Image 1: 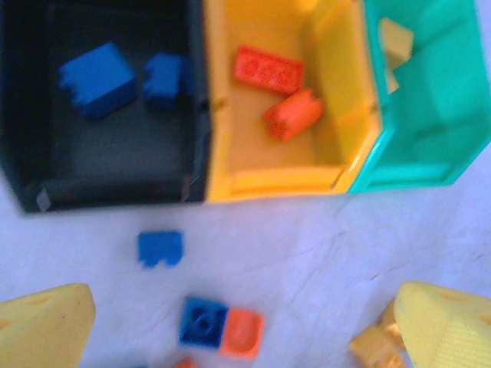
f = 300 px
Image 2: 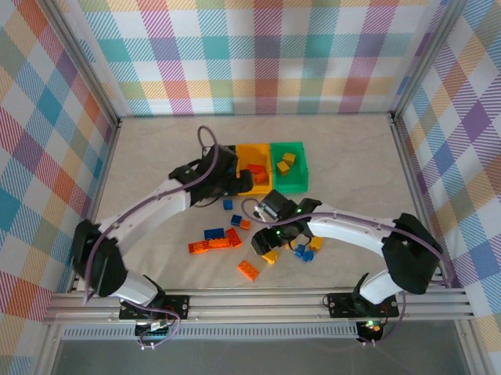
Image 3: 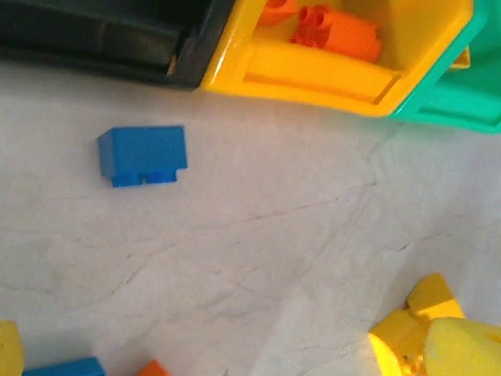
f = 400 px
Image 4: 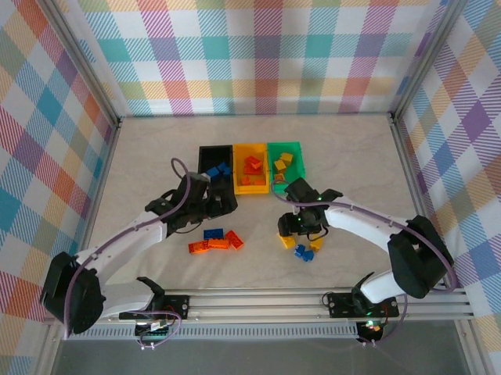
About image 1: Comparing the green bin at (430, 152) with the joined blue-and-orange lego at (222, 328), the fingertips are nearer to the joined blue-and-orange lego.
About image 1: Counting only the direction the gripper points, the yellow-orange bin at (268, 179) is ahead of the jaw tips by 5.4in.
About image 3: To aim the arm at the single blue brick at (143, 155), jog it 1.3in left and 0.4in up.
